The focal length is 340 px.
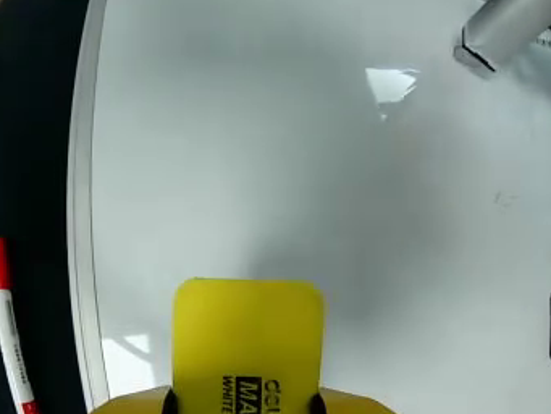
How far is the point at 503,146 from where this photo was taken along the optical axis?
285 mm

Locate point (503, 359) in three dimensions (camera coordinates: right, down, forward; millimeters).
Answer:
(204, 124, 226)

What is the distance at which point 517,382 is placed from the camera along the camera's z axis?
0.734 feet

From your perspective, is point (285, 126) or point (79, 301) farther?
point (285, 126)

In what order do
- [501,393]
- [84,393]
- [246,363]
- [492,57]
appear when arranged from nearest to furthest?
[246,363], [84,393], [501,393], [492,57]

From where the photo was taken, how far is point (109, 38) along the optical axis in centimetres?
24.0

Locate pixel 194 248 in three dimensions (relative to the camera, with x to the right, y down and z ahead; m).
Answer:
(-0.050, 0.025, 0.206)

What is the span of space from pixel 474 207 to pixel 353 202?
0.388 feet

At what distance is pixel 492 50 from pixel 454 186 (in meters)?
0.15

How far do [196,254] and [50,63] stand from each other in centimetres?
21.3

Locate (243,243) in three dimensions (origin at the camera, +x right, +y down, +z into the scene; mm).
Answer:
(-20, 23, 212)

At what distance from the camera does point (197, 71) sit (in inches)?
9.52

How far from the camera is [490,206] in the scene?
0.26 meters

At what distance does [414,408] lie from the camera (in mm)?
202

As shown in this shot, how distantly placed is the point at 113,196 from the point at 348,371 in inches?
7.61

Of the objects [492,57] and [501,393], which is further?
[492,57]

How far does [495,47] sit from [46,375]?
0.46 meters

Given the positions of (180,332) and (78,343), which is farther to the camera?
(78,343)

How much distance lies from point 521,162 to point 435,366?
0.745ft

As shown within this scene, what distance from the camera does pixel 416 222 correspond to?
0.787ft

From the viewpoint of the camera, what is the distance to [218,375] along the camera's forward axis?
96mm

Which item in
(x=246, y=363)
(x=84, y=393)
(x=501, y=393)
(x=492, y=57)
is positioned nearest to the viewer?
(x=246, y=363)

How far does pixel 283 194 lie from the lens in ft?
0.74
